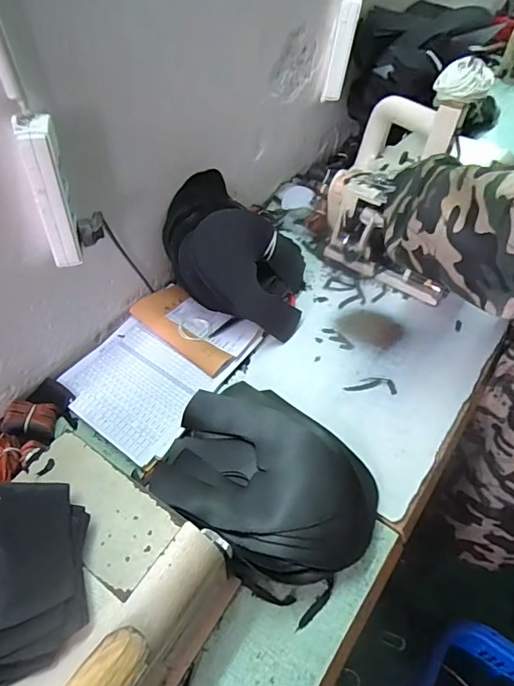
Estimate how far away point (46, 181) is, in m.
0.513
